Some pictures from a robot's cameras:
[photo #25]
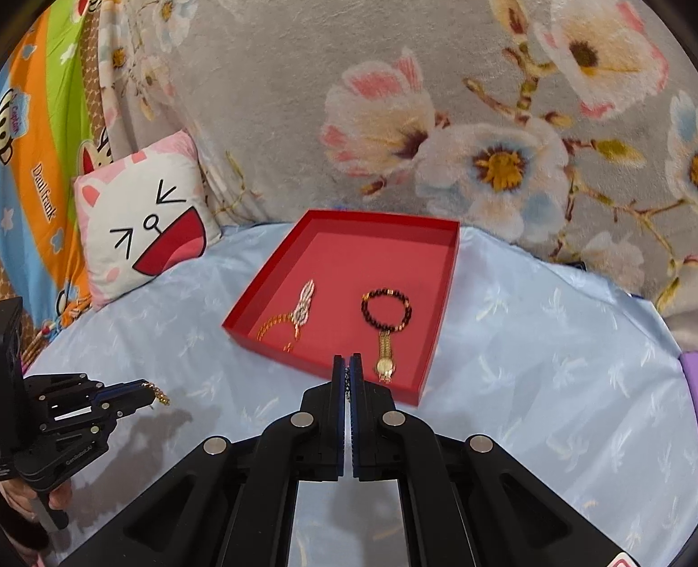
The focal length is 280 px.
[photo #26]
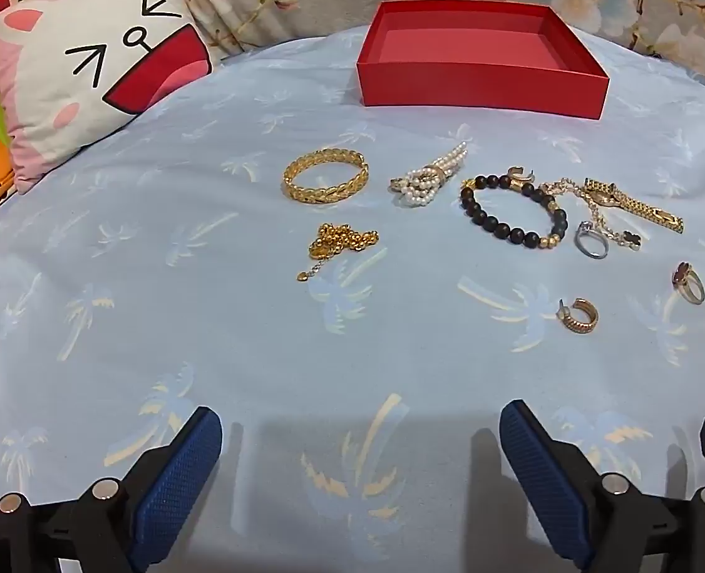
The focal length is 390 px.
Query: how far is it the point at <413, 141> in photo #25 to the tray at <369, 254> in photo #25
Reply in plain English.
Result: Roughly 17.6cm in a straight line.
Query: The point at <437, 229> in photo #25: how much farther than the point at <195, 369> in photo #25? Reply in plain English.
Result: 5.9cm behind.
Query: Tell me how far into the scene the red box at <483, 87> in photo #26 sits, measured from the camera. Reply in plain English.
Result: Somewhere near 30.5cm.
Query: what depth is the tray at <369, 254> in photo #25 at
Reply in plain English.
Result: It's 41.3cm away.
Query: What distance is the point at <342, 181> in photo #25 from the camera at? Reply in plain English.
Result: Roughly 43.8cm from the viewpoint.
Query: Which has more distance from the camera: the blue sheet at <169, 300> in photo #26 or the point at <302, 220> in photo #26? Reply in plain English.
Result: The point at <302, 220> in photo #26, it's more distant.
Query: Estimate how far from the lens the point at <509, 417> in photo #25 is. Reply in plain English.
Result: Roughly 21.4cm.
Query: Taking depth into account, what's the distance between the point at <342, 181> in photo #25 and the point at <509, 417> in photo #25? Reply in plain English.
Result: 40.6cm or so.
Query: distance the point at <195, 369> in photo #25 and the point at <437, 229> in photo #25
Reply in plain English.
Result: About 38.4cm.
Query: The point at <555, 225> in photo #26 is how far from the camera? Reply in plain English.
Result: Depth: 19.1cm.
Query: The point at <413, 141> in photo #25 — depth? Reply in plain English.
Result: Looks like 32.7cm.
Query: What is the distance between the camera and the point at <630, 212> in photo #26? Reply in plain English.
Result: I'd estimate 20.0cm.
